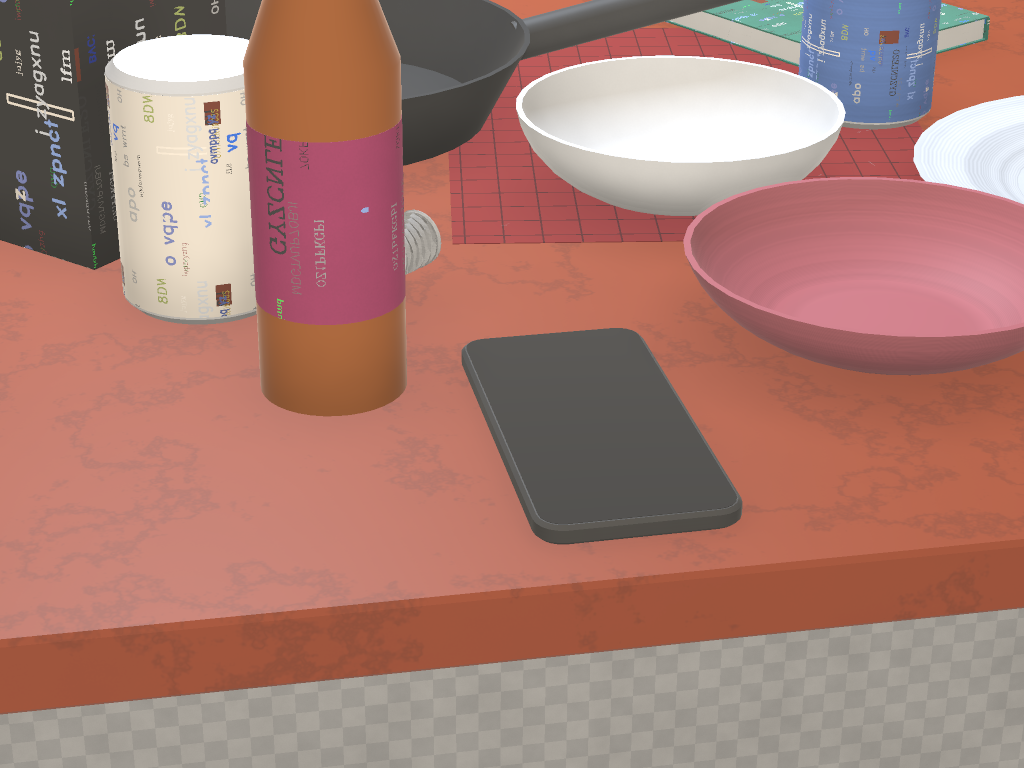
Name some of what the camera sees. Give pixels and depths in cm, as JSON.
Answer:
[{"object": "can", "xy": [182, 178], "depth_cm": 87.8}, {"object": "phone", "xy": [597, 437], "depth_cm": 80.2}]

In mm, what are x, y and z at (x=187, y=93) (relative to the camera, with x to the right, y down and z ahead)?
(-133, -119, 861)

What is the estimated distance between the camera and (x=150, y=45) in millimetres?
907

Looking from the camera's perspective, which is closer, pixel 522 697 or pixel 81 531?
pixel 81 531

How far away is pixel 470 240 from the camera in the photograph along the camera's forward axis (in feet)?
3.274

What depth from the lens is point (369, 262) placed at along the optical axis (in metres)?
0.811

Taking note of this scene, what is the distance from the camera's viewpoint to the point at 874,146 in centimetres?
111.7

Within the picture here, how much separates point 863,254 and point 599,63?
0.214m

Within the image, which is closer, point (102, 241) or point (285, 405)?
point (285, 405)

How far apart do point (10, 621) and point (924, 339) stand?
1.180 feet

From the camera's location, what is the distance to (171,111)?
86.5cm

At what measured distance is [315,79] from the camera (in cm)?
77.3

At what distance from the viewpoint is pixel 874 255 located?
956 mm

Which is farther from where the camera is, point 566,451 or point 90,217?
point 90,217

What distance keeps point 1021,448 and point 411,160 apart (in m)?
0.398

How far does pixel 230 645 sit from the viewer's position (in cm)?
70.5

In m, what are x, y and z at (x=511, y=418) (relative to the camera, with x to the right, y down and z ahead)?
(0.000, 0.013, 0.815)

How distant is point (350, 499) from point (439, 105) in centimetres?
34.4
